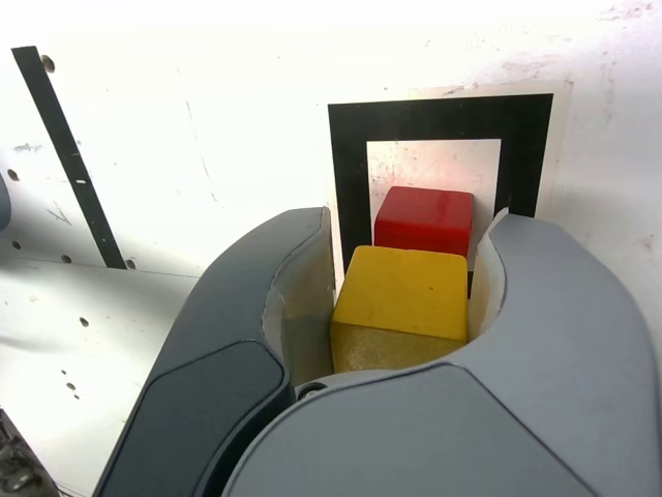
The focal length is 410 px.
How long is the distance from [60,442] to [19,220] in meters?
0.342

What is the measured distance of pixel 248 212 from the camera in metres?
0.240

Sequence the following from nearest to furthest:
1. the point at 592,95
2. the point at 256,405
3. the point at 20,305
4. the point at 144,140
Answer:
the point at 256,405
the point at 592,95
the point at 144,140
the point at 20,305

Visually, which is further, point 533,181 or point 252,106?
point 252,106

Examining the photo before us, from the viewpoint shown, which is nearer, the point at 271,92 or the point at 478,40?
the point at 478,40

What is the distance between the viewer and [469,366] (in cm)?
6.3

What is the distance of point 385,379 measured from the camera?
0.204ft

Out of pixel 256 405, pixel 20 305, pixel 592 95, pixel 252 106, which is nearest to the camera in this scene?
pixel 256 405

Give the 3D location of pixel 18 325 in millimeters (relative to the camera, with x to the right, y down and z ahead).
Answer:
(-303, 75, 391)

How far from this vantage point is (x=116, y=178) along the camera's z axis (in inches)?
10.19

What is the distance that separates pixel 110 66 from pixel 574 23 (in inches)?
8.84

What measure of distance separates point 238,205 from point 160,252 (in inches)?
3.13

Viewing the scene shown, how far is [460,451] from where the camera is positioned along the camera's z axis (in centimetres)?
5.2

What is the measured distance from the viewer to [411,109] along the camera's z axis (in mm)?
184

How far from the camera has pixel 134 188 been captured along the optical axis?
258mm

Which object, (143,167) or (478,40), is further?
(143,167)

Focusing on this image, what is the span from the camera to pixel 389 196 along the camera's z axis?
19.2cm

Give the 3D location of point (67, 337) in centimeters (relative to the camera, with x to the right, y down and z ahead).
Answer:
(-24.3, 8.2, 37.3)

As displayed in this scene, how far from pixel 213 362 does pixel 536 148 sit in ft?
0.543

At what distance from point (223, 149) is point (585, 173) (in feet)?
0.587

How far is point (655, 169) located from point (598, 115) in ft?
0.110

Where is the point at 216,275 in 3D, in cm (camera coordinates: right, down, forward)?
(-2.6, 0.6, 9.3)

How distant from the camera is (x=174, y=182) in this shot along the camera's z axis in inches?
9.68
